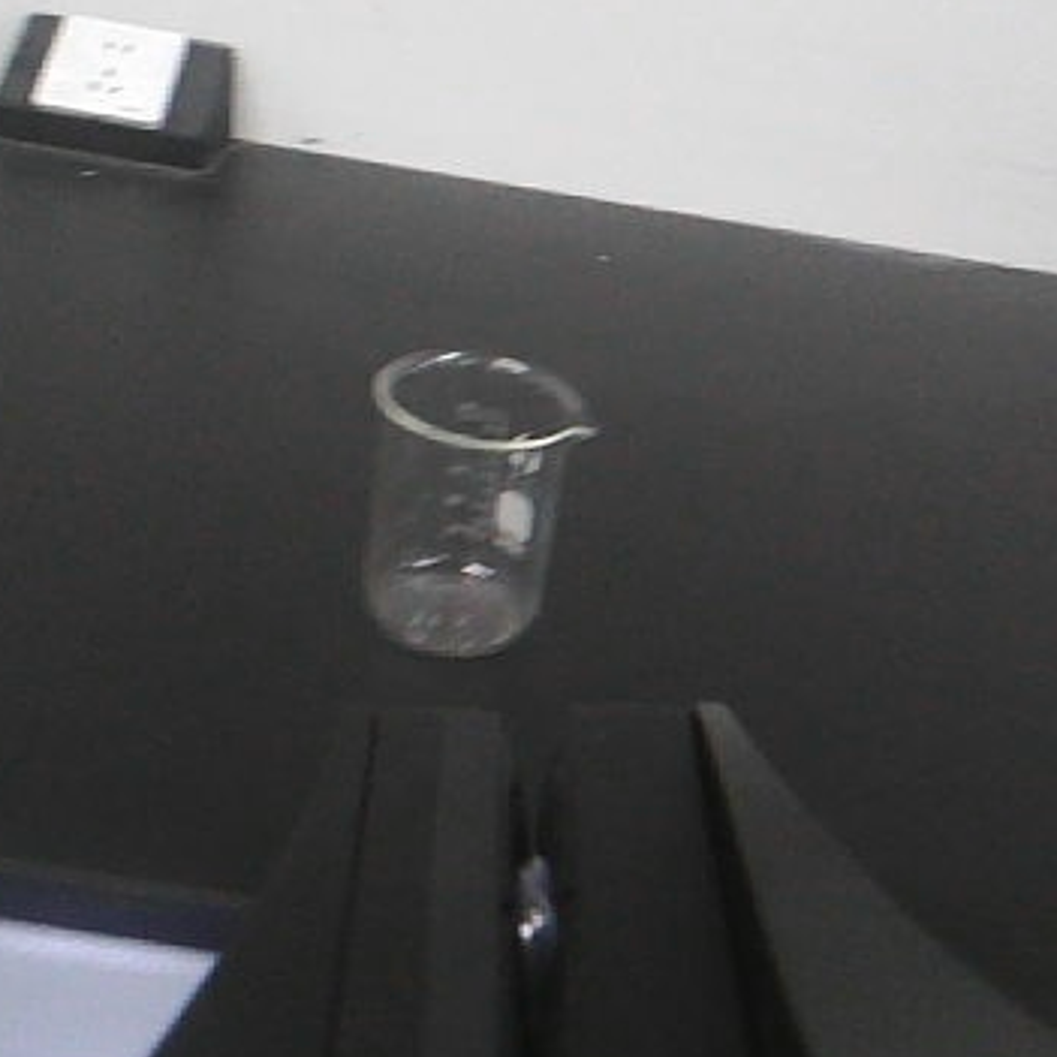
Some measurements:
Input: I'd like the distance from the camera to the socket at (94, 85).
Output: Around 1020 mm.
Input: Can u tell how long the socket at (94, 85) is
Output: Around 147 mm.
